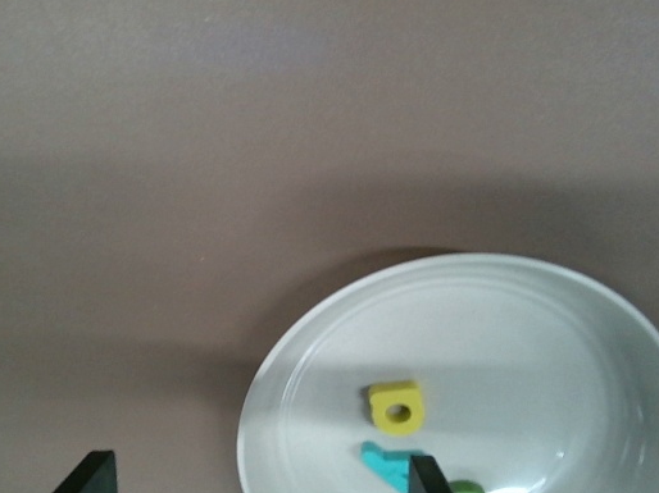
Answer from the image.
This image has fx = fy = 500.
- Given the wrist camera frame, should the end effector be moved up or down to point directly at the beige plate seen at (553, 360)?
- up
- how far forward must the claw go to be level with the beige plate seen at (553, 360)
- 6.1 centimetres
- Test item: indicate whether the beige plate seen at (553, 360) is located left or right of the gripper.
- right
